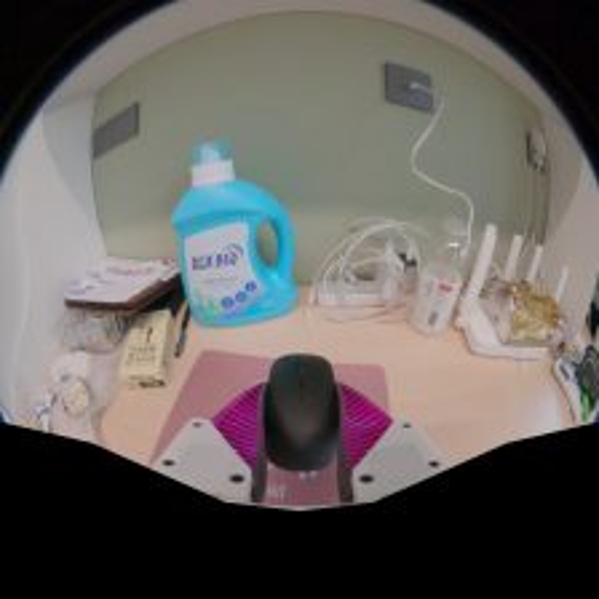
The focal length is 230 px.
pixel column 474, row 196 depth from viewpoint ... 32.3 cm.
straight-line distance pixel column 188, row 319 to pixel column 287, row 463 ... 33.6 cm.
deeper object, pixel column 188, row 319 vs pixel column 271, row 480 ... Pixel column 188, row 319.
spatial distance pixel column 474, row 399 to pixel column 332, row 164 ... 41.7 cm.
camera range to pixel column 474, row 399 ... 22.9 cm.
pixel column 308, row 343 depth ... 34.0 cm.
